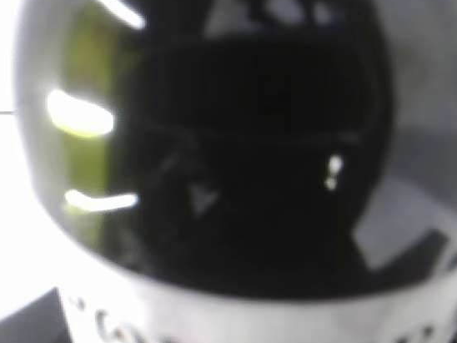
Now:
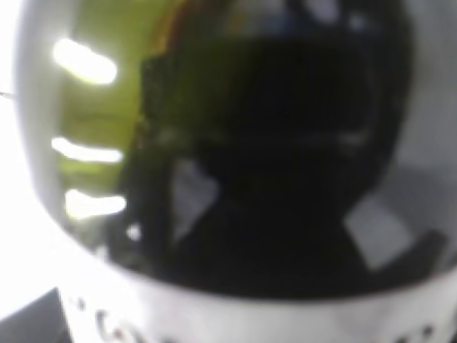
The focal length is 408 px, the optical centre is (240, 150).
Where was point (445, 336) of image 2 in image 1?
on the gripper
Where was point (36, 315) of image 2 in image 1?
on the gripper
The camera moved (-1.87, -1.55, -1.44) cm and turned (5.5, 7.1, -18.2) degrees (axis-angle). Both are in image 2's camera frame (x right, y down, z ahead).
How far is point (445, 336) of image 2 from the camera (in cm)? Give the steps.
Match in image 1: it moves with the camera, so can't triangulate
Depth ≈ 6.7 cm
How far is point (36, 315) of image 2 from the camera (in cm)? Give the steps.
Match in image 1: it moves with the camera, so can't triangulate
Depth ≈ 7.4 cm
